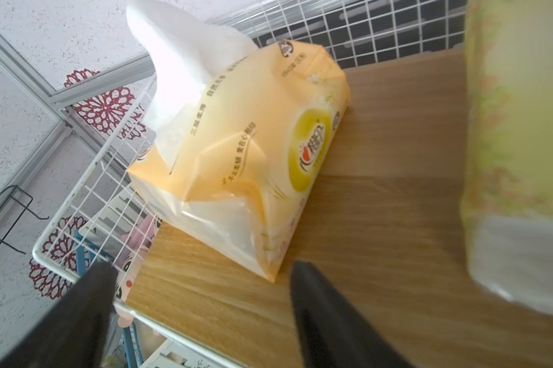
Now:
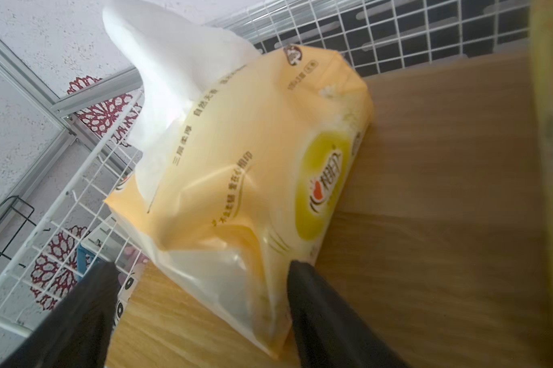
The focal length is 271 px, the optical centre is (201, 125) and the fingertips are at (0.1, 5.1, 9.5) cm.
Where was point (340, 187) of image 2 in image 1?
[323, 154]
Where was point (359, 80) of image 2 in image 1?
[339, 70]
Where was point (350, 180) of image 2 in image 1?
[331, 151]
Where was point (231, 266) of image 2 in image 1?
[238, 210]
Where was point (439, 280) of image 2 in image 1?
[395, 217]
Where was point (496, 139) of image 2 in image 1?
[443, 115]
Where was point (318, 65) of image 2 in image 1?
[306, 57]
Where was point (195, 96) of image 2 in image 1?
[207, 80]
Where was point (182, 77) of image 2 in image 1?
[196, 65]
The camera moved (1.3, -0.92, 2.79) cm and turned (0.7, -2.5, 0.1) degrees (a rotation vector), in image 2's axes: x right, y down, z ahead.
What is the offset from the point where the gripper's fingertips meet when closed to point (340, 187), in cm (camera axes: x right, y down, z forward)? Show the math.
Match in image 1: (323, 154)
Lens distortion: small
Without the rotation = (323, 154) rotated by (-0.7, 2.5, -0.1) degrees = (338, 158)
Parallax in y = 158 - 187 = -29 px
Pixels from centre = 158 - 125 = 33 px
Depth = (focal length · move down - pixels from centre · move ahead) / parallax = (271 · (-0.92) - 33 · 2.79) / (-29) = (-249.32 - 92.07) / (-29) = -341.39 / (-29) = 11.8 cm
Right of the camera ≈ 6.1 cm
Down from the camera ≈ 2.5 cm
Offset = (right, down, depth) - fingertips = (6.1, 2.5, 11.8) - (0.1, 5.1, 9.5) = (6.0, -2.6, 2.3) cm
Between the fingers? no
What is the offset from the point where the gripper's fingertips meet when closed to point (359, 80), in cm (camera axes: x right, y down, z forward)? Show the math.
Match in image 1: (339, 70)
Lens distortion: small
Without the rotation = (339, 70) rotated by (-0.7, 2.5, -0.1) degrees = (354, 72)
Parallax in y = 72 - 80 = -8 px, too small to triangulate
Depth by eye ≈ 13.6 cm
Right of the camera ≈ 8.0 cm
Down from the camera ≈ -2.1 cm
Offset = (right, down, depth) - fingertips = (8.0, -2.1, 13.6) - (0.1, 5.1, 9.5) = (7.9, -7.2, 4.1) cm
Between the fingers? no
